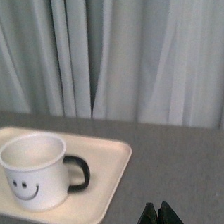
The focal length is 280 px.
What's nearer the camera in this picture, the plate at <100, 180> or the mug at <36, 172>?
The mug, I think.
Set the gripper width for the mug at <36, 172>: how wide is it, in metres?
Around 0.099 m, I'd say.
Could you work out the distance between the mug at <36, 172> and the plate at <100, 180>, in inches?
5.4 in
